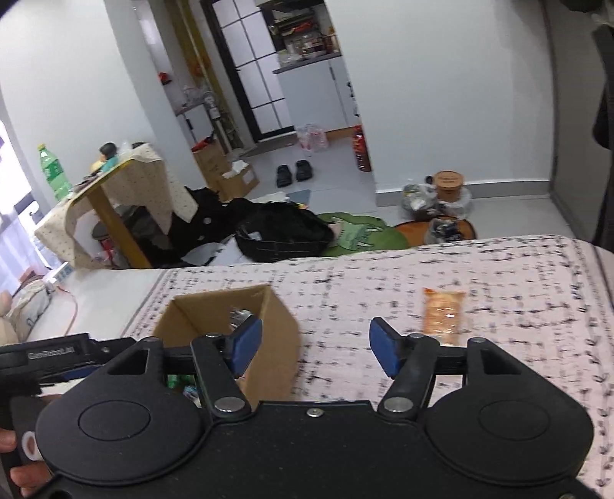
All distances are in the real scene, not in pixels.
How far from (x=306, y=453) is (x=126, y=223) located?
5.000 ft

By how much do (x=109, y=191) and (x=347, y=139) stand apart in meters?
1.825

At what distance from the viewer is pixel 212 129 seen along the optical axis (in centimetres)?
261.4

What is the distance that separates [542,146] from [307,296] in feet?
4.206

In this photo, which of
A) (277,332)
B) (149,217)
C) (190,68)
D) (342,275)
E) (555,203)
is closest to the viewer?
(277,332)

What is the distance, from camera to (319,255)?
1168 mm

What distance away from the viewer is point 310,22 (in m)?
2.019

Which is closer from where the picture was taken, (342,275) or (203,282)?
(342,275)

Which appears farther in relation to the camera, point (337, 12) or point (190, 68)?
point (190, 68)

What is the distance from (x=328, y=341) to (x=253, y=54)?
307.5 centimetres

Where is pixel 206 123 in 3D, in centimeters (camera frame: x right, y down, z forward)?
(-110.7, -131.3, 255.1)

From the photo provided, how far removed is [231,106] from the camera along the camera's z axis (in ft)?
9.125

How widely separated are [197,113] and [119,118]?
50.67 inches

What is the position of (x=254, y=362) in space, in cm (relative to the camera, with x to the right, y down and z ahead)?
(-5.3, 9.5, 23.2)

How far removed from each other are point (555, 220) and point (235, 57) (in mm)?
3137

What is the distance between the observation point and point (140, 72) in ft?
3.923

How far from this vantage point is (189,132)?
2295 mm

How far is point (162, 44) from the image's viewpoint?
205.0 cm

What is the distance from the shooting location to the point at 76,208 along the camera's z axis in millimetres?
948

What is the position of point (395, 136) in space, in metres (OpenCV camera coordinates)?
(0.349, -0.510, 1.148)

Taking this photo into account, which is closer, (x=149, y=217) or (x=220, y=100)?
(x=149, y=217)

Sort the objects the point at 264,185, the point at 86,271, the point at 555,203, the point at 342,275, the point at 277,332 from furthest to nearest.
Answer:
the point at 264,185
the point at 555,203
the point at 86,271
the point at 342,275
the point at 277,332

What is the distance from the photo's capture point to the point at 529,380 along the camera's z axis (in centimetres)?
5.4
